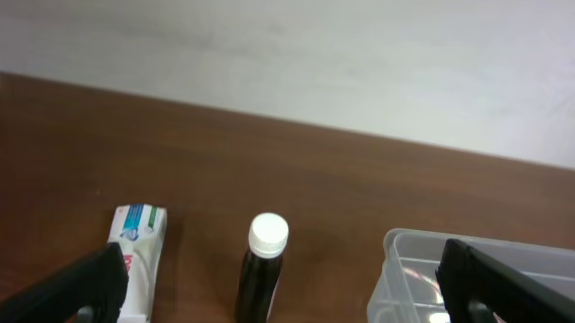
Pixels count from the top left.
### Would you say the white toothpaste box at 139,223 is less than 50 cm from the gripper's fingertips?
yes

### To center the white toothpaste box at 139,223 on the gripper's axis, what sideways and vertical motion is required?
14.7 cm to the left and 14.2 cm down

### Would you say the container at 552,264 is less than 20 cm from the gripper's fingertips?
no

